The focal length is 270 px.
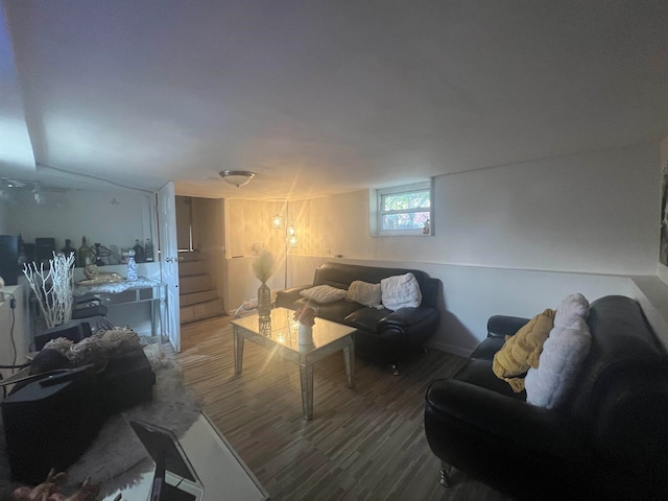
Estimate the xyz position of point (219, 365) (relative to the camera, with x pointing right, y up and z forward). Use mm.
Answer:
(-1244, -1255, 2895)

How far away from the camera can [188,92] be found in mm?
1209

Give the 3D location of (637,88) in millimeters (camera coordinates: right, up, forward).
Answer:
(1423, 762, 1248)

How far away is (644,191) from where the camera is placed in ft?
7.18

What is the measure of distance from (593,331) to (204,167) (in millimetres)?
3143

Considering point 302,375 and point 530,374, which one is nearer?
point 530,374

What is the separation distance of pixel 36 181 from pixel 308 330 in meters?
3.46

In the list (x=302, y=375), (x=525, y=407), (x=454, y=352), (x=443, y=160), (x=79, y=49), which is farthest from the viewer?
(x=454, y=352)

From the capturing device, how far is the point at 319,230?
4.83 m

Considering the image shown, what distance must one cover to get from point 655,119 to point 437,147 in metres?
1.26

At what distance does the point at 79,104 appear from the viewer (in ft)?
4.31

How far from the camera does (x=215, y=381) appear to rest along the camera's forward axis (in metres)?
2.58

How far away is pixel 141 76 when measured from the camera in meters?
1.08

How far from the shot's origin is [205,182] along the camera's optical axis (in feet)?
11.1

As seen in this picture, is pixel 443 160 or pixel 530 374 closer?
pixel 530 374

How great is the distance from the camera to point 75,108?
1.35 metres

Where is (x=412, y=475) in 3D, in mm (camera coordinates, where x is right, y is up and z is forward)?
(461, -1317, 1558)

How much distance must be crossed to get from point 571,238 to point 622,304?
1.07 meters

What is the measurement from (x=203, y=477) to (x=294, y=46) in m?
1.61

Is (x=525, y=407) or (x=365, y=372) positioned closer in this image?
(x=525, y=407)

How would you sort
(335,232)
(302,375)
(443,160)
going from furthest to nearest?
(335,232) > (443,160) > (302,375)

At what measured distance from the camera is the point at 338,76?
1.11m

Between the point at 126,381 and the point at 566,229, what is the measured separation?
3582 millimetres
